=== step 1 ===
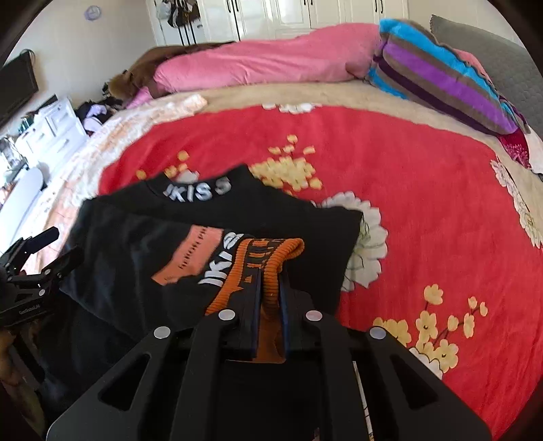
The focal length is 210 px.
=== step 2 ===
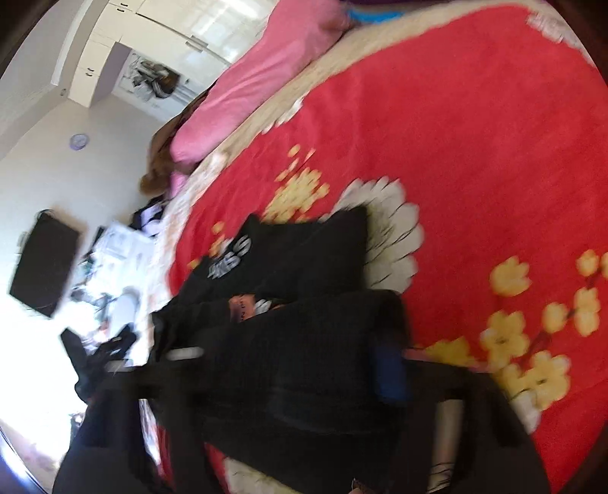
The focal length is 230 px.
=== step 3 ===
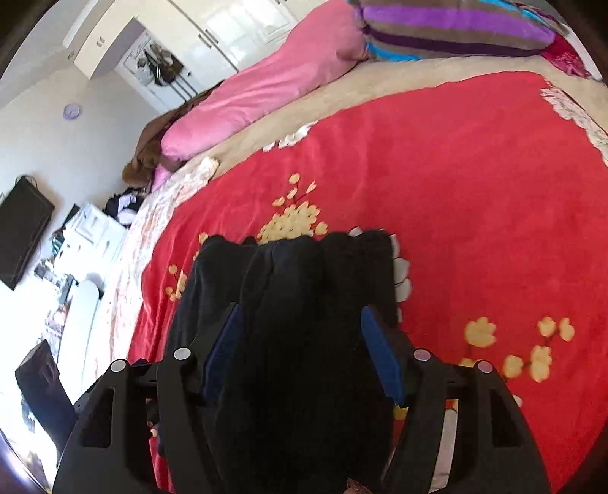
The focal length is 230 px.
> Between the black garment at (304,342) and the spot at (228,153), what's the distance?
approximately 23.8 in
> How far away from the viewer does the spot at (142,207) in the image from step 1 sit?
approximately 9.3 in
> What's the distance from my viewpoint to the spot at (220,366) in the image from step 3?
approximately 3.1 in
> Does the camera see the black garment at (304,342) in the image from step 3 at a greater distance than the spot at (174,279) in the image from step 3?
no
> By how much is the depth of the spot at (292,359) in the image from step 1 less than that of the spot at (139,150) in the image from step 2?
81.2 in
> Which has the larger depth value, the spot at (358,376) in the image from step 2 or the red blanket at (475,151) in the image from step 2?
the red blanket at (475,151) in the image from step 2
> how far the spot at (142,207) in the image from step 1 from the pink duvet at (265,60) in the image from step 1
approximately 23.5 in
